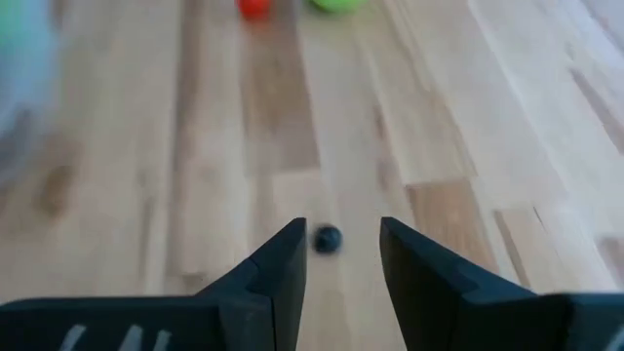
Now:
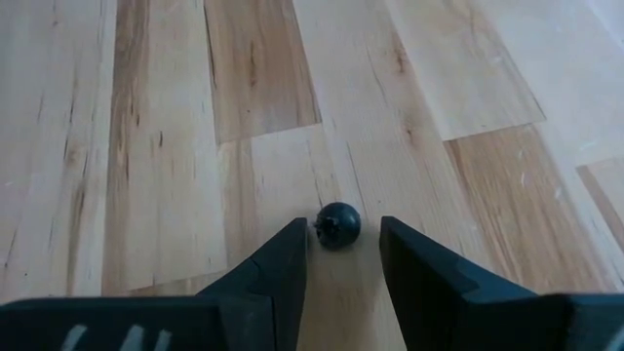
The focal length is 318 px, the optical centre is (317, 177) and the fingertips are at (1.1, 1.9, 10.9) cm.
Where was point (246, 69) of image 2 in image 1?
[269, 122]
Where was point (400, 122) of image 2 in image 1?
[376, 170]
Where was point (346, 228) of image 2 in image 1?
[333, 245]
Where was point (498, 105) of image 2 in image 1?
[445, 163]
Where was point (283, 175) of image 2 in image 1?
[291, 204]
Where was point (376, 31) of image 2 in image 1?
[365, 102]
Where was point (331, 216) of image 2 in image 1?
[324, 237]
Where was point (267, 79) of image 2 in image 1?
[284, 130]
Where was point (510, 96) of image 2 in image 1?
[454, 156]
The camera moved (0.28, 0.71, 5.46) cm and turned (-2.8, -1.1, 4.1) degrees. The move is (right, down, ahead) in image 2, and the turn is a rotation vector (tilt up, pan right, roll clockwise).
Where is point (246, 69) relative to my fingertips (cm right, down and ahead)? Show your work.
Same point in image 1: (269, 122)
Lens distortion: small
Without the rotation = (269, 122) rotated by (2.8, 1.1, -4.1) degrees = (270, 109)
Shift in y = 109 − 69 = 40 px
Pixels from centre = 109 − 177 = -68 px
Depth = (focal length × move down − pixels from centre × move ahead) / shift = (318 × 0.71 − (-68) × 5.46) / 40 = (225.78 − (-371.28)) / 40 = 597.06 / 40 = 14.9 cm
Right of the camera = (x − centre x) × depth / focal length = (246 − 317) × 14.9 / 318 = -3.3 cm
Down from the camera = (y − centre y) × depth / focal length = (69 − 177) × 14.9 / 318 = -5.1 cm
Offset = (right, down, depth) − fingertips = (-3.3, -5.1, 14.9) − (1.1, 1.9, 10.9) = (-4.4, -7.0, 4.0) cm
Is that point where the fingertips would close? no
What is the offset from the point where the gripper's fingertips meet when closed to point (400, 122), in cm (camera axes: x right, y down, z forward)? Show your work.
Same point in image 1: (376, 170)
Lens distortion: small
Without the rotation = (376, 170) rotated by (2.8, 1.1, -4.1) degrees = (381, 150)
Shift in y = 150 − 122 = 28 px
Pixels from centre = 150 − 177 = -27 px
Depth = (focal length × move down − pixels from centre × move ahead) / shift = (318 × 0.71 − (-27) × 5.46) / 28 = (225.78 − (-147.42)) / 28 = 373.2 / 28 = 13.3 cm
Right of the camera = (x − centre x) × depth / focal length = (400 − 317) × 13.3 / 318 = 3.5 cm
Down from the camera = (y − centre y) × depth / focal length = (122 − 177) × 13.3 / 318 = -2.3 cm
Offset = (right, down, depth) − fingertips = (3.5, -2.3, 13.3) − (1.1, 1.9, 10.9) = (2.4, -4.2, 2.4) cm
Is that point where the fingertips would close? no
